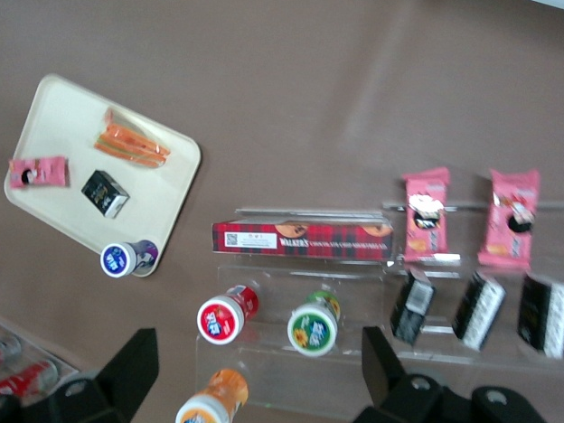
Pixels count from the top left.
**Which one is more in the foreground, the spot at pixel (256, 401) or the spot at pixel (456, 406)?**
The spot at pixel (456, 406)

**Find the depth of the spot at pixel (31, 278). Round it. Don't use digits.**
Seventy centimetres

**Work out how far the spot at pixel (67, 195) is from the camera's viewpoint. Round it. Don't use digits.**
Sixty-seven centimetres

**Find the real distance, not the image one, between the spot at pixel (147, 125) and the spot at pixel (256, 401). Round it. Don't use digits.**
Fifty-two centimetres

